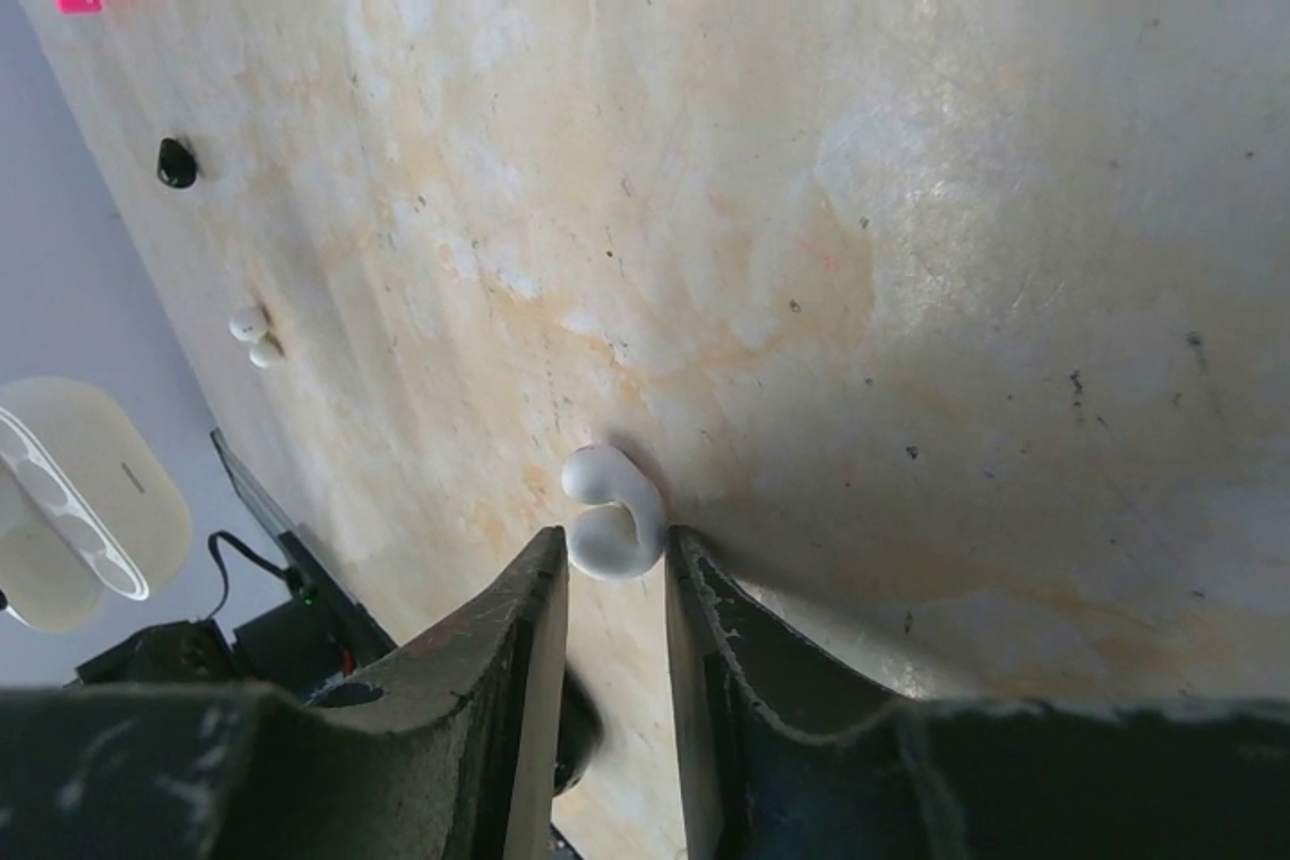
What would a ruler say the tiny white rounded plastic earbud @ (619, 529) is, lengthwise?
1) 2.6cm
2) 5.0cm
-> 1
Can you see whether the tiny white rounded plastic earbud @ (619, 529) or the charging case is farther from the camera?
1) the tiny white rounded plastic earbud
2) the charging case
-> 2
